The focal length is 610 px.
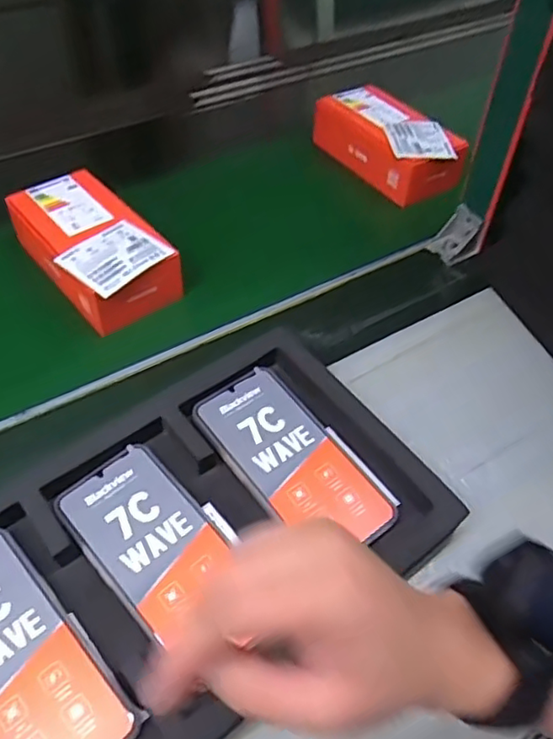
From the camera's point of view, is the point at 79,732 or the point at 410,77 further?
the point at 410,77

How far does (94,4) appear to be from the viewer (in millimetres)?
1392

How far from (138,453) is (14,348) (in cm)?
40.6

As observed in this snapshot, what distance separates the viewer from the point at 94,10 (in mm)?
1401

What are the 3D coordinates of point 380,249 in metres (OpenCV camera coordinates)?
(0.128, -0.149, 0.755)

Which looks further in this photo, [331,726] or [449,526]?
[449,526]

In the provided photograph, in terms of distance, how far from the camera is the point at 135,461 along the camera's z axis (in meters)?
0.453

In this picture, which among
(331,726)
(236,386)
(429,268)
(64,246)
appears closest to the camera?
(331,726)

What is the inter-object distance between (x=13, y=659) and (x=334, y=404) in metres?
0.286

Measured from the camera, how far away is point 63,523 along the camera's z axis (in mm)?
420

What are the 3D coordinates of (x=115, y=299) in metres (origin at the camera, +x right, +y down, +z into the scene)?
(-0.147, -0.064, 0.555)

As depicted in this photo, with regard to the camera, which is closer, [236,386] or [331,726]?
[331,726]

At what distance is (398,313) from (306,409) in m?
0.172

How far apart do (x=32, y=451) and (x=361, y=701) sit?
33.7 cm

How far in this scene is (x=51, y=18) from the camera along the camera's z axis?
1.410 m

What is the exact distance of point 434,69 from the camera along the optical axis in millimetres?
1251

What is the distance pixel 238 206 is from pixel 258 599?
628 millimetres

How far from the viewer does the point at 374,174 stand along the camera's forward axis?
752 mm

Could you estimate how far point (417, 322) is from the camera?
608 mm

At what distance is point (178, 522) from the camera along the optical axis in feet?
1.404

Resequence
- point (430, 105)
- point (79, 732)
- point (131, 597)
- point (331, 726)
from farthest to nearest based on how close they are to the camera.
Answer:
point (430, 105) → point (131, 597) → point (79, 732) → point (331, 726)

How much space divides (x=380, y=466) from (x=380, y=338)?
16.2 cm

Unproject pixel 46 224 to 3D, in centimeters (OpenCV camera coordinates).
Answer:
(-22.4, -14.1, 59.3)
